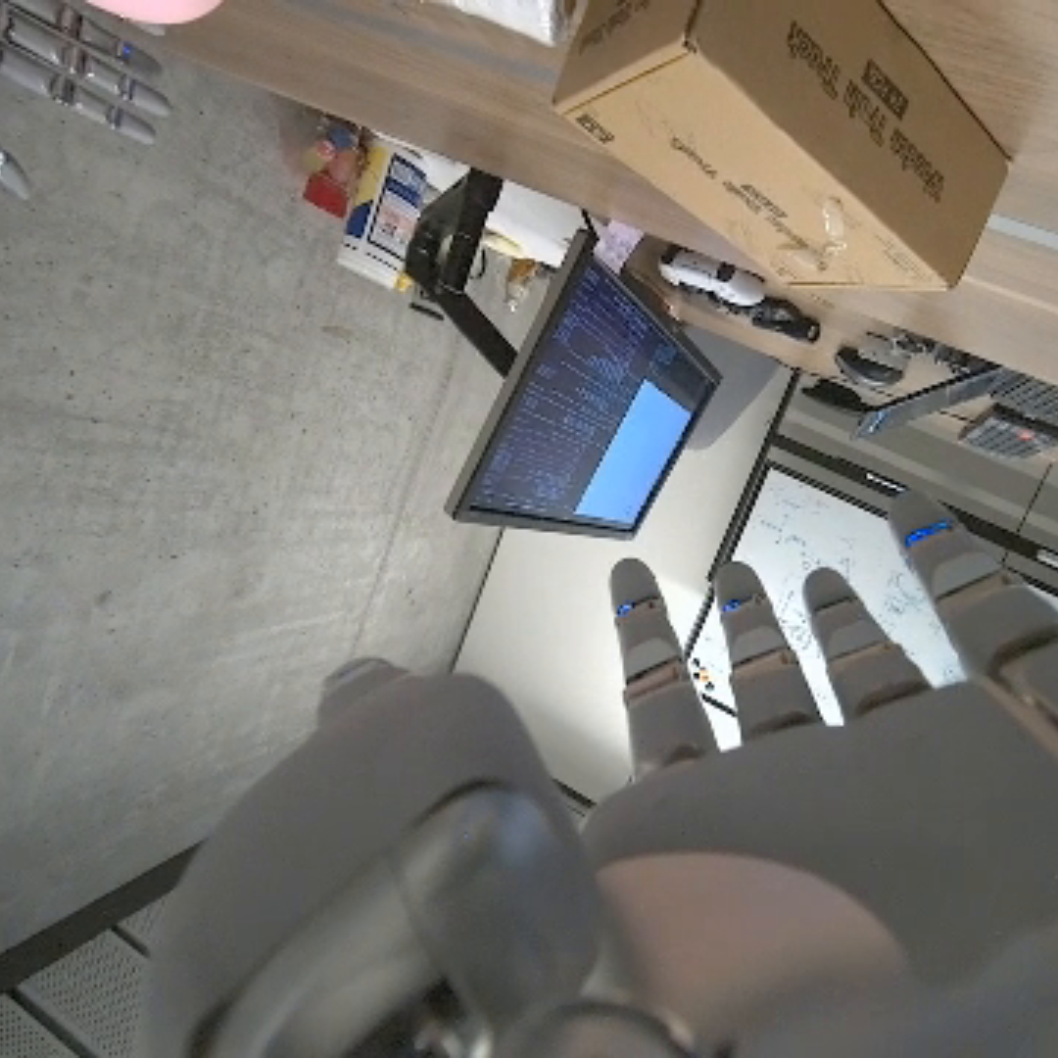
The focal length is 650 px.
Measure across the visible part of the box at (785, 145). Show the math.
Real span ≈ 21.2 cm
Edge pixels: (603, 145), (997, 145)
Apparent span = 997 − 603 = 394 px
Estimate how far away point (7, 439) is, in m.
0.955
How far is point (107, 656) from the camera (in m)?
1.250
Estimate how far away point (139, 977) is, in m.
1.360
